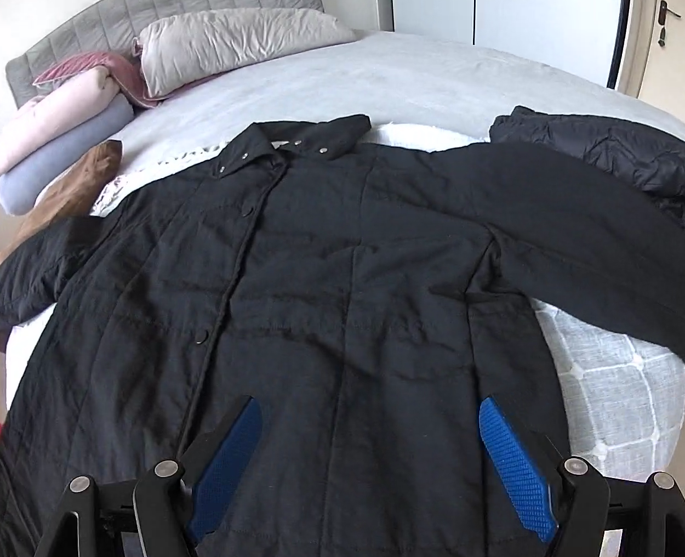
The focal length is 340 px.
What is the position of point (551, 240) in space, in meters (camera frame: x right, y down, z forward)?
(0.194, -0.039, 0.273)

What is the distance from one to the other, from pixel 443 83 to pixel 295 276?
664mm

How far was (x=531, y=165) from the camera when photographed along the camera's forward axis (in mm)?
316

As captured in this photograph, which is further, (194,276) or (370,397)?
(194,276)

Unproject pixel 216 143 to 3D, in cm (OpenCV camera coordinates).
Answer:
(-25.3, -27.2, 60.9)

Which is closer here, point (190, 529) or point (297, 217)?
point (190, 529)

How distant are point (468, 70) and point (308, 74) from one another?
17.79 inches

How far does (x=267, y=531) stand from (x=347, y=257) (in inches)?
9.44

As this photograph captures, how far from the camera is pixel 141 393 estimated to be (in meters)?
0.24

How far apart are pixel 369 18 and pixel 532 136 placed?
2323 millimetres

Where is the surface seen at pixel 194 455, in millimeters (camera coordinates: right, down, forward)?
(-39, 44, 73)

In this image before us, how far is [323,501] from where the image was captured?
17.5 centimetres

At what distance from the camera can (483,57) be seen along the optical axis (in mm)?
891

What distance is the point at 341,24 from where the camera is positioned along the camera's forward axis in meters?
1.17

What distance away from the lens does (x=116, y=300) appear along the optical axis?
316 mm

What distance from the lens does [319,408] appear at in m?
0.22

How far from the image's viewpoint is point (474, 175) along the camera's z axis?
1.149 ft

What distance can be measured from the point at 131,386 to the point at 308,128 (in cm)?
44.5

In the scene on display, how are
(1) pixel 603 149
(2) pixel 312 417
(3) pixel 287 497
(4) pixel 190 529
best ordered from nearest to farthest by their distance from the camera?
(4) pixel 190 529, (3) pixel 287 497, (2) pixel 312 417, (1) pixel 603 149

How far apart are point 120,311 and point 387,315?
0.27 m

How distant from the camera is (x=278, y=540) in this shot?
6.33 inches

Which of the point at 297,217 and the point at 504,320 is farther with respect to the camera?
the point at 297,217

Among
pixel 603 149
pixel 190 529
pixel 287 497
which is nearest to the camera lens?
pixel 190 529
